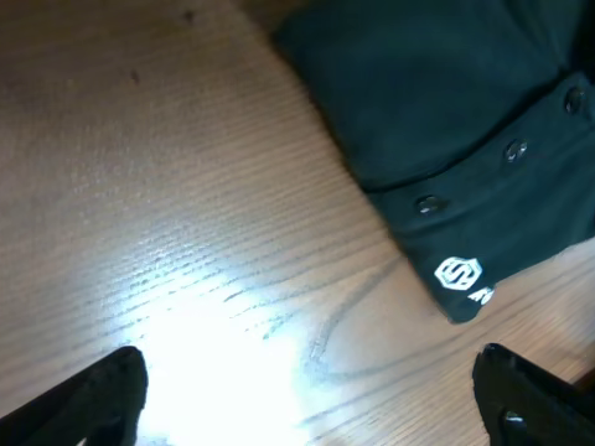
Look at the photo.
- What is the distance between the camera and the surface at [125, 411]?
A. 12.4 cm
B. 8.7 cm
- B
- What is the distance between the camera and the surface at [497, 266]?
A. 4.8 cm
B. 14.8 cm
C. 8.5 cm
D. 25.9 cm
- D
- What is the distance between the camera and the surface at [79, 201]?
A. 35.6 cm
B. 68.6 cm
C. 18.5 cm
D. 132.0 cm
- C
- What is the distance between the camera and the surface at [343, 139]?
A. 5.0 cm
B. 2.4 cm
C. 21.7 cm
D. 10.4 cm
- C
- What is the distance between the camera and the surface at [284, 69]?
A. 166.1 cm
B. 83.1 cm
C. 20.8 cm
D. 41.6 cm
- C
